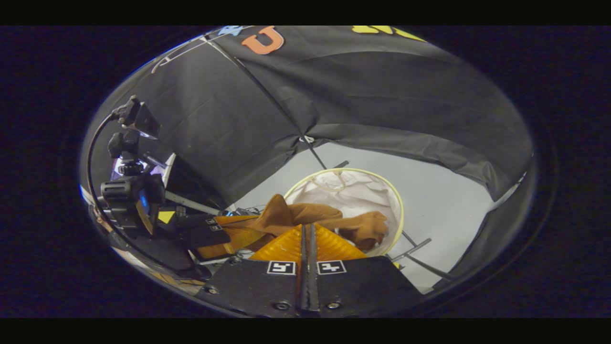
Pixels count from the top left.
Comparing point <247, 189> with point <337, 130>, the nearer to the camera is point <337, 130>.
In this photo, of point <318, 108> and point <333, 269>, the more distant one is point <318, 108>.
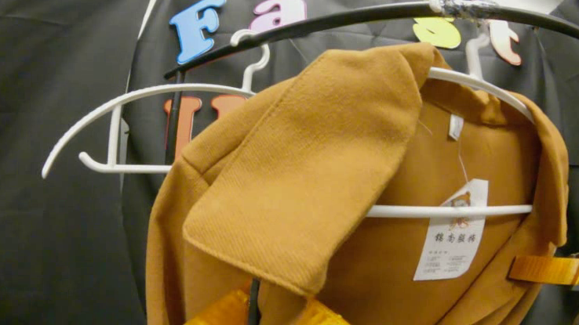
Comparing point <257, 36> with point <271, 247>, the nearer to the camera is point <271, 247>.
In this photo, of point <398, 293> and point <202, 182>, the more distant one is point <398, 293>.
